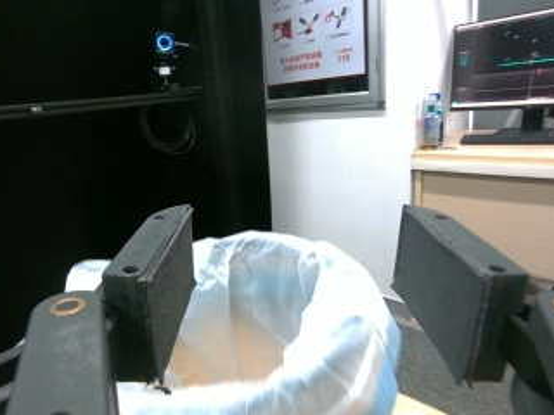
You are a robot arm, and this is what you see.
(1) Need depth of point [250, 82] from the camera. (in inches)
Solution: 60.9 inches
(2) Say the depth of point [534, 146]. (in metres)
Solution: 1.368 metres
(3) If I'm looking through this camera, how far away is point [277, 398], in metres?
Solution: 0.192 metres
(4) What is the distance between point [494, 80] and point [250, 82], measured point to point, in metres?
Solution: 1.000 metres
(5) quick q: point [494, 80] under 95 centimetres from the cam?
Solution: No
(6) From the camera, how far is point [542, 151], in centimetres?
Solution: 129.5 centimetres
